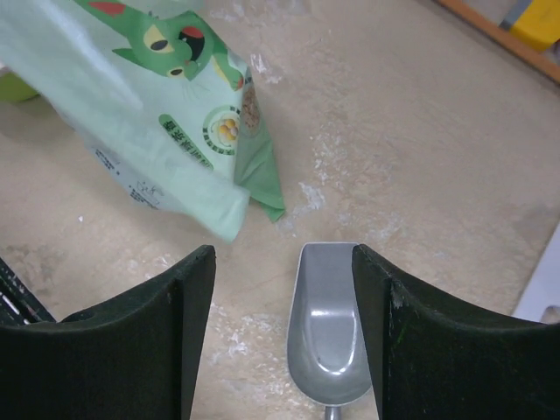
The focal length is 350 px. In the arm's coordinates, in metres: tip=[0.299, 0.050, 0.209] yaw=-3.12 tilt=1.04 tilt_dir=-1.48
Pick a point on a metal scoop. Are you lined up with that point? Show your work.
Metal scoop: at (327, 359)
Where the gripper would land, going straight down: (307, 258)
Error right in the picture ≈ 0.017 m
Error up in the picture ≈ -0.096 m
Picture right, in the arm's axes = (cos(yaw), sin(yaw)) = (cos(-3.12), sin(-3.12)) = (-1.000, -0.022)
Picture up, in the arm's axes = (-sin(yaw), cos(yaw)) = (0.022, -1.000)
Move = error right × picture right + error up × picture up = 0.017 × (-1.000, -0.022) + (-0.096) × (0.022, -1.000) = (-0.019, 0.096) m
Target = tip + move = (0.299, 0.050) + (-0.019, 0.096) = (0.280, 0.146) m
Length of the move = √((-0.019)² + 0.096²) = 0.098 m
Lined up (within 0.02 m)? 0.098 ≥ 0.02, so no
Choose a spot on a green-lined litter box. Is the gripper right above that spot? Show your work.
Green-lined litter box: at (14, 89)
Where the gripper would land, going straight down: (307, 258)
Error right in the picture ≈ -0.312 m
Error up in the picture ≈ 0.180 m
Picture right, in the arm's axes = (cos(yaw), sin(yaw)) = (cos(-3.12), sin(-3.12)) = (-1.000, -0.022)
Picture up, in the arm's axes = (-sin(yaw), cos(yaw)) = (0.022, -1.000)
Move = error right × picture right + error up × picture up = -0.312 × (-1.000, -0.022) + 0.180 × (0.022, -1.000) = (0.316, -0.173) m
Target = tip + move = (0.299, 0.050) + (0.316, -0.173) = (0.615, -0.123) m
Length of the move = √(0.316² + (-0.173)²) = 0.360 m
Lined up (within 0.02 m)? 0.360 ≥ 0.02, so no
